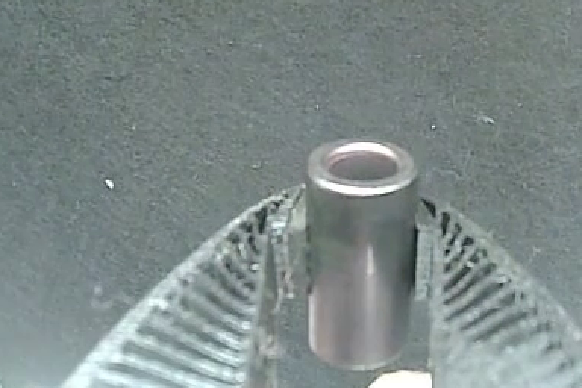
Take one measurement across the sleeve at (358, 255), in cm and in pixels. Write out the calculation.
Actual size ≈ 1.9 cm
Edges: (308, 255), (416, 255)
Size in pixels = 416 - 308 = 108 px
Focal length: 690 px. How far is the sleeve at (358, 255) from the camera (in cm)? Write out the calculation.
Depth = focal length * actual size / size in pixels = 690 * 1.9 / 108 = 12.1 cm
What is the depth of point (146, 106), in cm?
27.3
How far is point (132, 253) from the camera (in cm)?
28.0
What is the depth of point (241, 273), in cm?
10.4
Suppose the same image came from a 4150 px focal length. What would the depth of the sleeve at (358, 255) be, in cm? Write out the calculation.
Depth = focal length * actual size / size in pixels = 4150 * 1.9 / 108 = 73.0 cm
